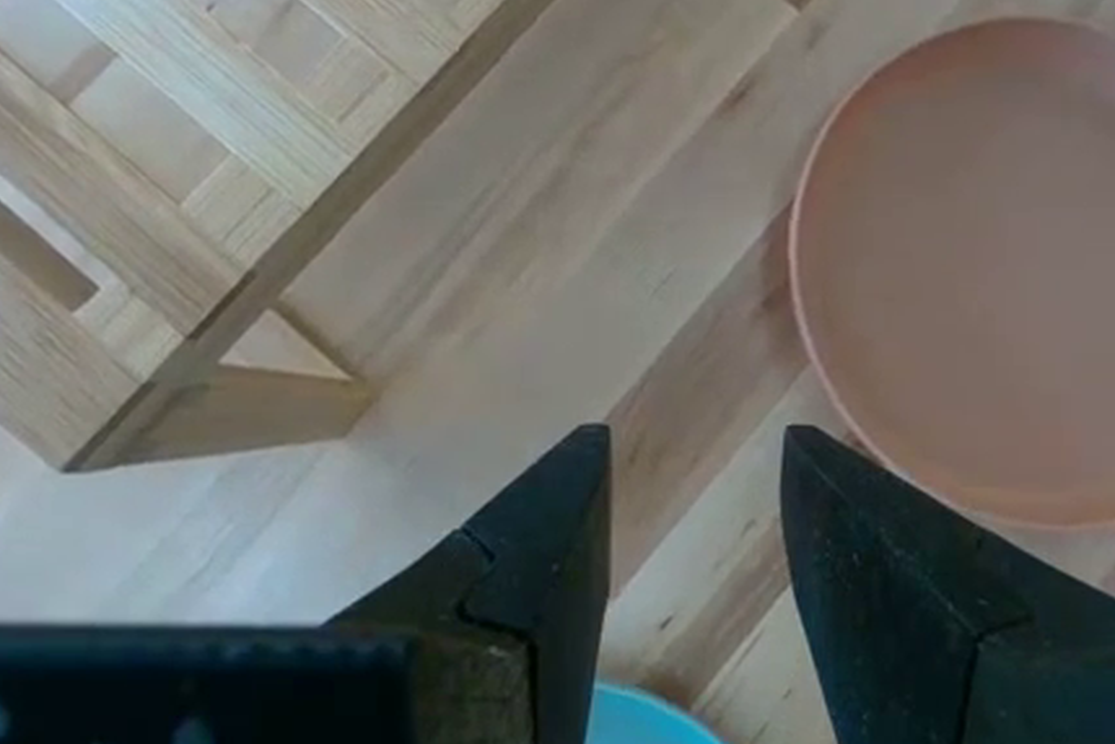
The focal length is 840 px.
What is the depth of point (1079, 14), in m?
0.34
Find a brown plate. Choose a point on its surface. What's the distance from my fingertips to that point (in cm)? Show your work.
Where the fingertips would meet: at (708, 465), depth ≈ 11.0 cm
Brown plate: at (1043, 250), depth ≈ 32.2 cm
Ahead = object depth - fingertip depth = 32.2 - 11.0 = 21.2 cm
Right of the fingertips ≈ 14.9 cm
Down from the fingertips ≈ -4.5 cm
Straight-line distance = √(ahead² + right² + down²) = √(21.2² + 14.9² + (-4.5)²) = 26.3 cm
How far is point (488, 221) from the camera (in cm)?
31.0
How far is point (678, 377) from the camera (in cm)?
30.8
